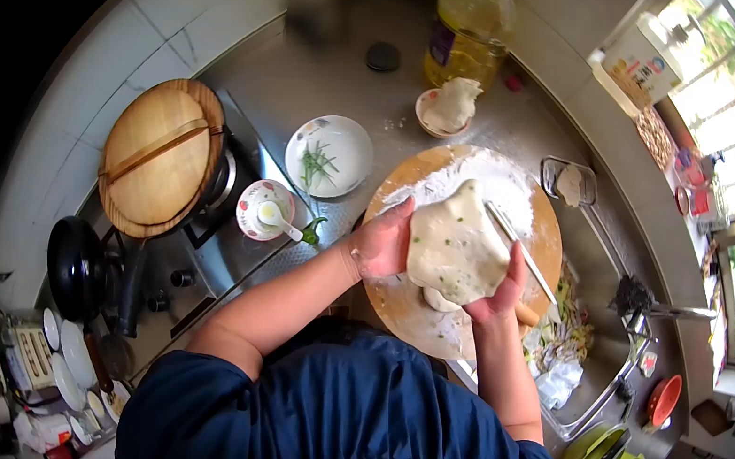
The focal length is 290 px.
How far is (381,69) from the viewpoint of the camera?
61.4 cm

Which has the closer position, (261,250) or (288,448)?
(288,448)

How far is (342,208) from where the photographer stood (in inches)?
23.12

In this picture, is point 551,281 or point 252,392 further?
point 551,281

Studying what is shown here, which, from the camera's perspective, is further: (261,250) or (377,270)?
(261,250)

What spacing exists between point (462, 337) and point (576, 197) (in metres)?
0.419

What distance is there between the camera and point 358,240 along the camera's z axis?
0.357 m

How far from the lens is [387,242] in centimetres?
36.6

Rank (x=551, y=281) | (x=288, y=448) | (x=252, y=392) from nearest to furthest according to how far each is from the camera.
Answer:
(x=288, y=448) → (x=252, y=392) → (x=551, y=281)

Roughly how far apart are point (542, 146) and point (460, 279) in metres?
0.451

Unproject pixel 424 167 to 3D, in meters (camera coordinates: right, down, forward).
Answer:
(0.104, -0.113, 0.513)

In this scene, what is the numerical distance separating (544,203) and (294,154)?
0.511 metres

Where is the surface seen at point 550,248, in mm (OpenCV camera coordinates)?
(357, 37, 485)

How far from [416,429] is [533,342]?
0.672 meters

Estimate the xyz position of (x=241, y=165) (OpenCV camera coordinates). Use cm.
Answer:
(-27.8, -14.1, 58.6)

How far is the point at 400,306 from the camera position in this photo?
0.478m

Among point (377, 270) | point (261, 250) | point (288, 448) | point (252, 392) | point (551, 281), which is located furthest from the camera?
point (261, 250)

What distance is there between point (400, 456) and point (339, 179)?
48.6cm

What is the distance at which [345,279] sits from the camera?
1.237ft

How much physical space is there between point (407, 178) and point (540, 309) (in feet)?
1.185

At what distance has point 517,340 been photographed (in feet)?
1.099

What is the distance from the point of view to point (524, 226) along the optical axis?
49.2 centimetres

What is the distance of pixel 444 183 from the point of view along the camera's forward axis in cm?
50.8
